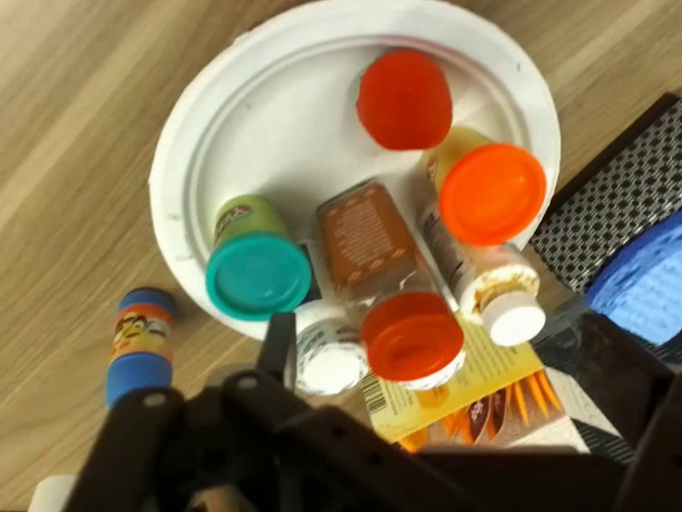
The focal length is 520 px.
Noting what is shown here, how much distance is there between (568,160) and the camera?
311mm

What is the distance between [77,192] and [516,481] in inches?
9.78

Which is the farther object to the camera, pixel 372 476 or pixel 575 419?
pixel 575 419

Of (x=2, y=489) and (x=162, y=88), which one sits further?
(x=2, y=489)

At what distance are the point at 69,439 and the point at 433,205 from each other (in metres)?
0.309

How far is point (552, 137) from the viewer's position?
27.6 cm

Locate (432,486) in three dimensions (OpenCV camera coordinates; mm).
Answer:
(13, 34, 76)

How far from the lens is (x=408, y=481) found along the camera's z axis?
3.06 inches

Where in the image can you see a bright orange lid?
(493, 193)

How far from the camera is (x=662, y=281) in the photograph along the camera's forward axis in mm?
264

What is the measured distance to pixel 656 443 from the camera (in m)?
0.089

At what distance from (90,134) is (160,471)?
200 mm

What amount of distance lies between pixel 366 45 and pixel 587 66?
0.122m

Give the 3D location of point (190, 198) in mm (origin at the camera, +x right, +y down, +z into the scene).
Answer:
(-76, -29, 261)

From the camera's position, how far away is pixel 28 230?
270mm

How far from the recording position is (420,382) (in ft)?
0.827

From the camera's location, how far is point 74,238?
27.9cm

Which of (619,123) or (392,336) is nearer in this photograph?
(392,336)
